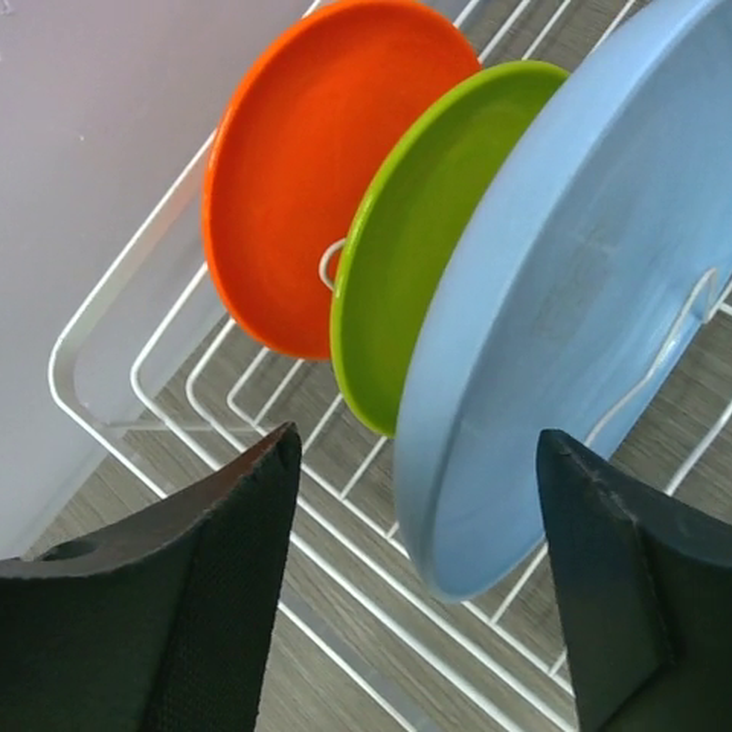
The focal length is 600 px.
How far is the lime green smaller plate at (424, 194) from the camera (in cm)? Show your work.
True size: about 11.6 cm
Edges: (342, 390), (500, 64)
Size in pixels = sqrt((500 - 342)^2 + (390 - 64)^2) = 362 px
Depth = focal length * true size / size in pixels = 600 * 11.6 / 362 = 19.2 cm
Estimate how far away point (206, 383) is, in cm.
33.8
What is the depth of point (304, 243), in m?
0.242
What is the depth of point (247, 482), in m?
0.105
